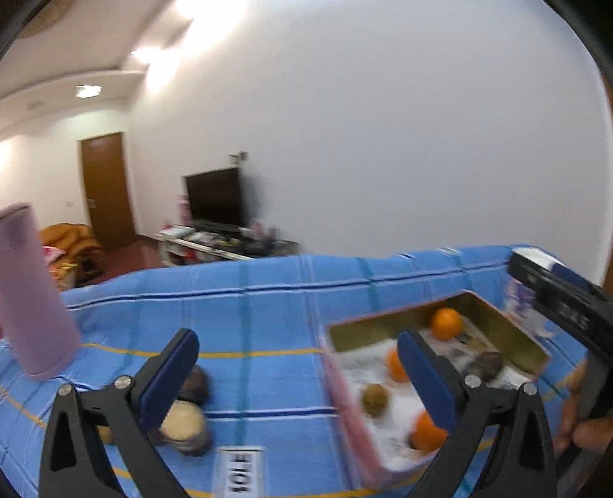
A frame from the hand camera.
In camera coordinates, the spot at pixel (304, 63) has a depth of 46 inches.
Between the spot at pixel (341, 174) and the spot at pixel (290, 274), the distance is 44 inches.
The distance between the lens and the spot at pixel (302, 430) is 6 inches.
The spot at pixel (341, 174) and the spot at pixel (204, 381) differ in depth, and the closer of them is the spot at pixel (204, 381).
Of the spot at pixel (290, 274) and the spot at pixel (128, 210), the lower depth value goes to the spot at pixel (290, 274).
The spot at pixel (207, 400) sits 7 inches from the camera.
distance from the spot at pixel (302, 430) to the spot at pixel (204, 381) is roughly 4 inches
The spot at pixel (128, 210) and the spot at pixel (207, 400) are 178 inches apart.
